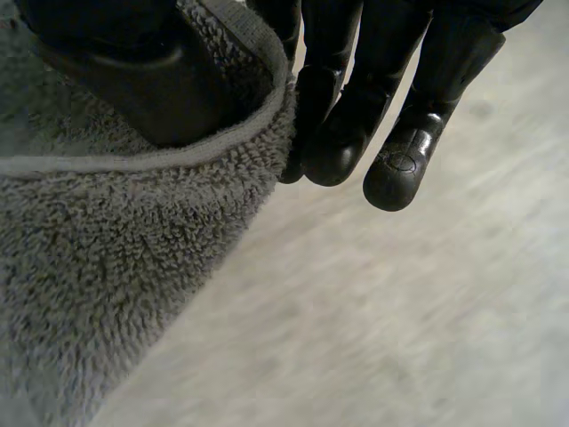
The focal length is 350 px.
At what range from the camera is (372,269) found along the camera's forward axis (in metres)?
0.592

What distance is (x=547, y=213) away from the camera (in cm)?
65.9

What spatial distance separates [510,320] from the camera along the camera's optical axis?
0.567 metres

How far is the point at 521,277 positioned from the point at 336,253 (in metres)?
0.323

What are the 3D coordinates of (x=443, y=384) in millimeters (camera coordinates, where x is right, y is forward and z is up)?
(243, 521, -261)

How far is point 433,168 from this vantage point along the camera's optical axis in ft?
2.256

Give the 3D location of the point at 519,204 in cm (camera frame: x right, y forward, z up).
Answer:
(45.6, 66.5, 1.2)

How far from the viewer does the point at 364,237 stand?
61.7 cm

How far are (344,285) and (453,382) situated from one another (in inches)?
8.41

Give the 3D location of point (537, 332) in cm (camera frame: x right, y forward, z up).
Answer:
(41.4, 56.1, -19.7)

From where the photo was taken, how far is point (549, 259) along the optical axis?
2.028 feet

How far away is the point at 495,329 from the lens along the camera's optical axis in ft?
1.835

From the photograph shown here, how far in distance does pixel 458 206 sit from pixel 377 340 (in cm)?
29.8

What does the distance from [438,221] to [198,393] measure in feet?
1.620

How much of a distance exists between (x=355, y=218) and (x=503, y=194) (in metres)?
0.303

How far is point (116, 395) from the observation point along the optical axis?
50.0 centimetres

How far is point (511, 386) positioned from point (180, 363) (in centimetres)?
50.0

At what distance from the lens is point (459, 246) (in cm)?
61.8
